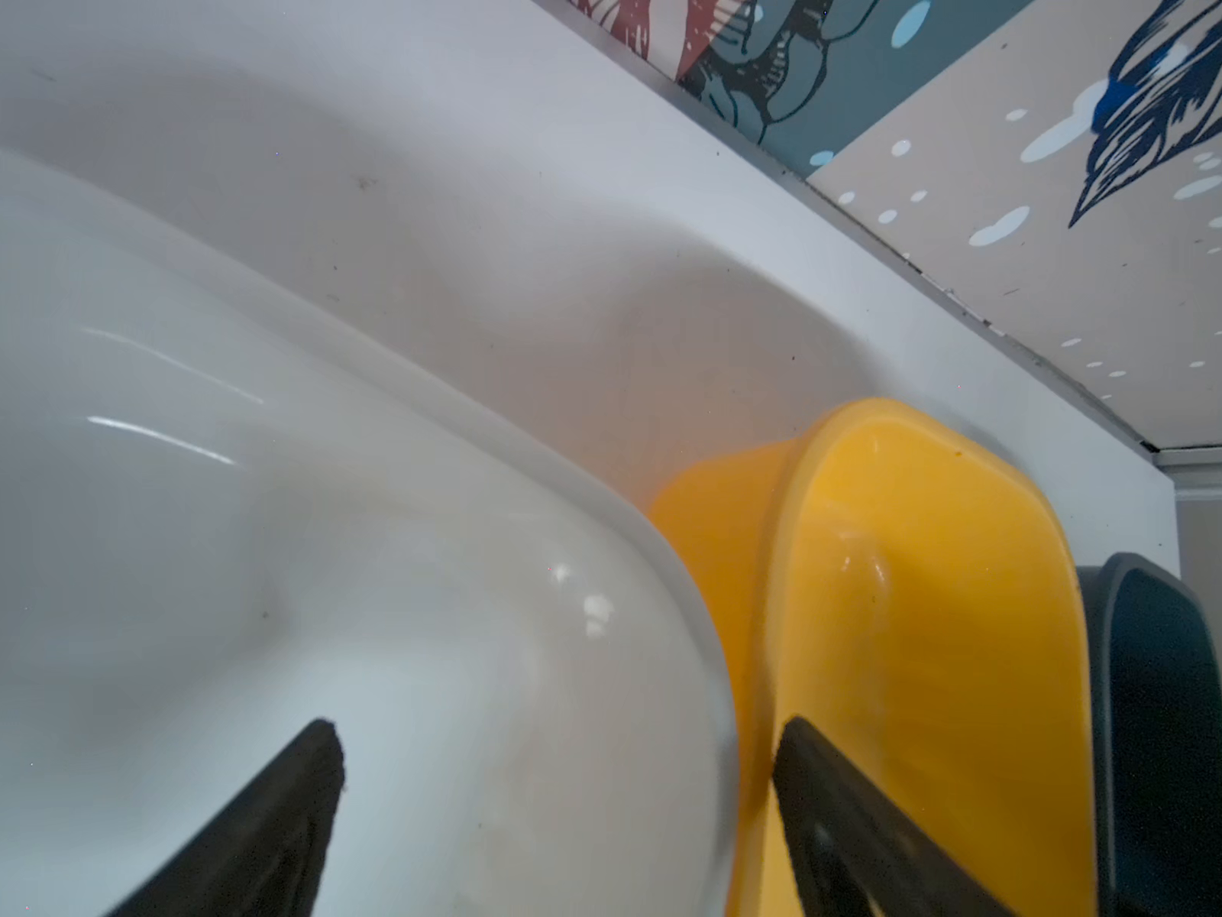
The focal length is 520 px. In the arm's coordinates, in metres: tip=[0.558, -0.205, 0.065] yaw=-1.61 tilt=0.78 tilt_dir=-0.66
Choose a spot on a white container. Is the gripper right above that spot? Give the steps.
White container: pixel (183, 529)
Spot straight below the gripper: (465, 686)
Gap right in the picture ≈ -0.061 m
Gap up in the picture ≈ 0.037 m
Picture right, in the arm's axes = (cos(yaw), sin(yaw)) = (cos(-1.61), sin(-1.61)) = (-0.039, -0.999)
Picture up, in the arm's axes = (-sin(yaw), cos(yaw)) = (0.999, -0.039)
Move = gap right × picture right + gap up × picture up = -0.061 × (-0.039, -0.999) + 0.037 × (0.999, -0.039) = (0.039, 0.059) m
Goal = tip + move = (0.558, -0.205) + (0.039, 0.059) = (0.597, -0.146) m
Length of the move = √(0.039² + 0.059²) = 0.071 m
Lined up (within 0.02 m)? 0.071 ≥ 0.02, so no
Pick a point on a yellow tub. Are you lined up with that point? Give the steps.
Yellow tub: pixel (875, 555)
Spot straight below the gripper: (465, 686)
Gap right in the picture ≈ 0.164 m
Gap up in the picture ≈ 0.025 m
Picture right, in the arm's axes = (cos(yaw), sin(yaw)) = (cos(-1.61), sin(-1.61)) = (-0.039, -0.999)
Picture up, in the arm's axes = (-sin(yaw), cos(yaw)) = (0.999, -0.039)
Move = gap right × picture right + gap up × picture up = 0.164 × (-0.039, -0.999) + 0.025 × (0.999, -0.039) = (0.019, -0.165) m
Goal = tip + move = (0.558, -0.205) + (0.019, -0.165) = (0.577, -0.370) m
Length of the move = √(0.019² + (-0.165)²) = 0.166 m
Lined up (within 0.02 m)? 0.166 ≥ 0.02, so no
